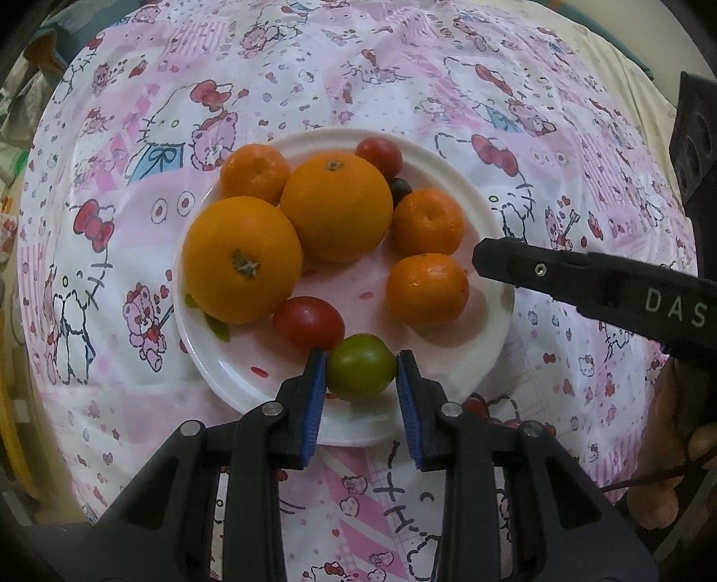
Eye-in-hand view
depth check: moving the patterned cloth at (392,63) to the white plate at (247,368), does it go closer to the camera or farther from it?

closer

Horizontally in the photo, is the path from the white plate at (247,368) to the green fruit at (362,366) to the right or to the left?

right

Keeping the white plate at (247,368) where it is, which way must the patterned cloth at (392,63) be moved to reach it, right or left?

left

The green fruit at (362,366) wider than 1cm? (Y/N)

Y

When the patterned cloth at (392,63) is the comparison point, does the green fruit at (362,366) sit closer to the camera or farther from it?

closer

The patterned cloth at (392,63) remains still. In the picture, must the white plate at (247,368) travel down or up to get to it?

up

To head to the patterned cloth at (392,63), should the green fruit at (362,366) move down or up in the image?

up

